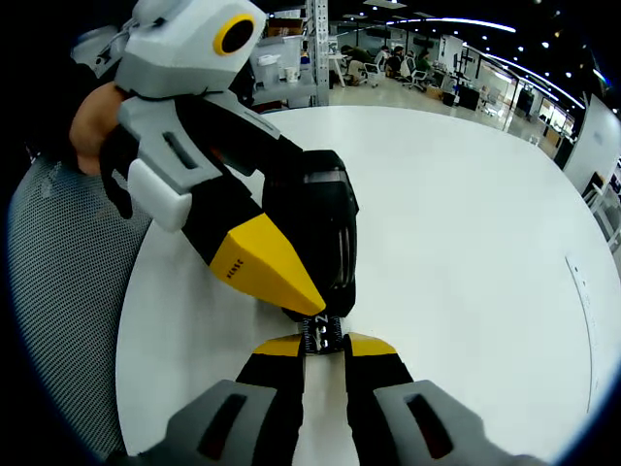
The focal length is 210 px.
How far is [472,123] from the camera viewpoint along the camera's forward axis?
386 mm

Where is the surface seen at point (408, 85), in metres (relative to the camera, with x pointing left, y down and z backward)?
(-2.065, -3.511, -3.438)

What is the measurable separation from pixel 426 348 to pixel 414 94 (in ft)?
14.85

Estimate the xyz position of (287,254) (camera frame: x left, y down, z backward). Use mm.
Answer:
(12, 6, -78)

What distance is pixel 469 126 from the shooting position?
0.36m

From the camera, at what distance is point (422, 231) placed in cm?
17.2

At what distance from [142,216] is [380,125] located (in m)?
0.41

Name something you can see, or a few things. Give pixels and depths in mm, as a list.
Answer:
- case (319, 227): 85 mm

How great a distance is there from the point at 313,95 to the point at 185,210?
2.971 ft

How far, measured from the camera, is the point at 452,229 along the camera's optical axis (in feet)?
0.56

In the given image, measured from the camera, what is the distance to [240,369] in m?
0.11

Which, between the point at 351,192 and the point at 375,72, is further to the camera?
the point at 375,72

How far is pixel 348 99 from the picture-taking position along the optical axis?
2.58 meters

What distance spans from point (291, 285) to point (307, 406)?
89mm

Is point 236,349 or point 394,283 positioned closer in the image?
point 236,349

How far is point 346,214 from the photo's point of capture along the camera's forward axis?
0.09m

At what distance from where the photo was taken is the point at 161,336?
0.12 meters

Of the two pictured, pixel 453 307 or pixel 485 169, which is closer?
pixel 453 307
